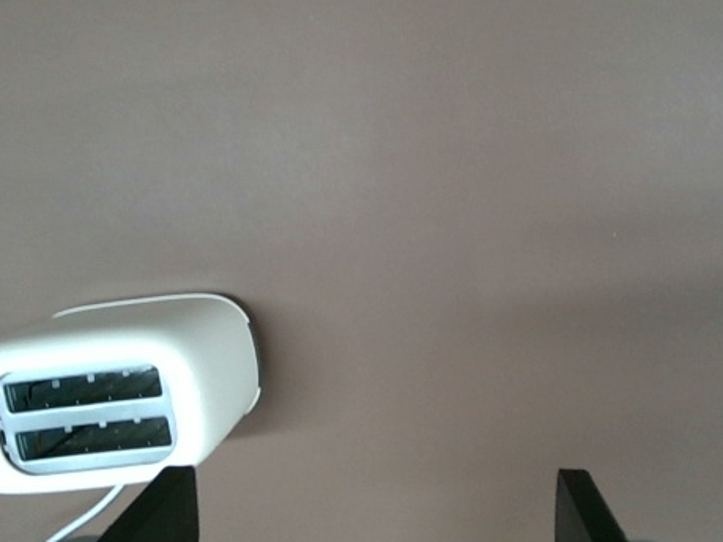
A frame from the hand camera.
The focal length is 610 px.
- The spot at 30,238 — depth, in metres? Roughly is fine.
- The estimated depth of the spot at 30,238 from the camera is 0.65 m.
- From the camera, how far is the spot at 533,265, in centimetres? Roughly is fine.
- In this image, the depth of the spot at 533,265 is roughly 60 cm.
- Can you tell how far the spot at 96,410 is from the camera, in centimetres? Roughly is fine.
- The estimated depth of the spot at 96,410 from the camera is 51 cm.
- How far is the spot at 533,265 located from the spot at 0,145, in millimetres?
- Measured point to point, the spot at 533,265 and the spot at 0,145 are 548 mm apart.
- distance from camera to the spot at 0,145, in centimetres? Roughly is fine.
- The estimated depth of the spot at 0,145 from the camera is 64 cm.
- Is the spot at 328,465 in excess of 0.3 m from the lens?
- yes
